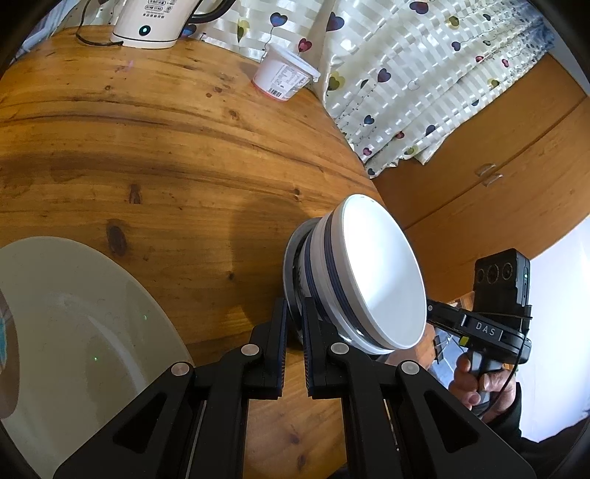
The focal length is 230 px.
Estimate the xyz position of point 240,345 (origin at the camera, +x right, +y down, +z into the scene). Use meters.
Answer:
(-0.035, 0.066, 0.139)

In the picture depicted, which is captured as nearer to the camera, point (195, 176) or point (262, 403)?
point (262, 403)

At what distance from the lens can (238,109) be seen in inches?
10.58

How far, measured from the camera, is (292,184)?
10.23 inches

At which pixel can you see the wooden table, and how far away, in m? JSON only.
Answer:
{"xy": [148, 155], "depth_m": 0.151}

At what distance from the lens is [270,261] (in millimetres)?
188

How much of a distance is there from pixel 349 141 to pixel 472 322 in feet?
3.22

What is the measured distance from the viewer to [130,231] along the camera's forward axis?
4.79 inches

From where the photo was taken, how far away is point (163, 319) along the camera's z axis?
0.09 meters

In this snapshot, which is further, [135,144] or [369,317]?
[135,144]

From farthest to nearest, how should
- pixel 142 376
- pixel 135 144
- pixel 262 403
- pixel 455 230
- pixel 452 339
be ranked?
pixel 455 230
pixel 452 339
pixel 135 144
pixel 262 403
pixel 142 376

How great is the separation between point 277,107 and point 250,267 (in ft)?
1.04

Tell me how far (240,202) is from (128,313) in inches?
5.45

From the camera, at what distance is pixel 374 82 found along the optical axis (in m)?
0.65

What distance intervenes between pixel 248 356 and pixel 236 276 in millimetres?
94

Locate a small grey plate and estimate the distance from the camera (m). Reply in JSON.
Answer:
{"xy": [291, 265], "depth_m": 0.140}

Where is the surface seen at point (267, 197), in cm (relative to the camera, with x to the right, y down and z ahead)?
(-2.5, -4.9, 22.2)

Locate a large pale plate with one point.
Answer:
[85,324]

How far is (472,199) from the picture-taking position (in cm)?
73.6

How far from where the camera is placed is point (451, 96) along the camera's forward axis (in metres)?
0.60
